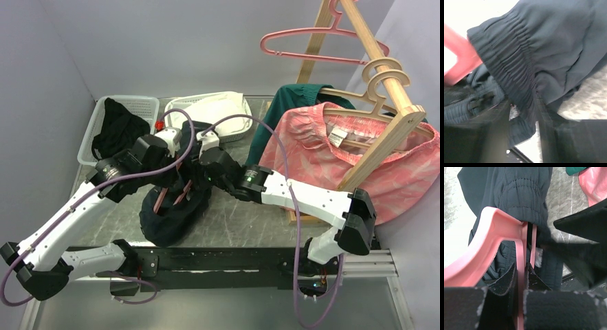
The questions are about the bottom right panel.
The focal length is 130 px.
- the surface at column 465, row 199 distance from lens: 341 millimetres
- the surface at column 592, row 229 depth (from camera): 150 millimetres
- lens-to-surface at column 558, row 266 distance: 228 millimetres
- the surface at column 570, row 296 distance to camera: 32 millimetres
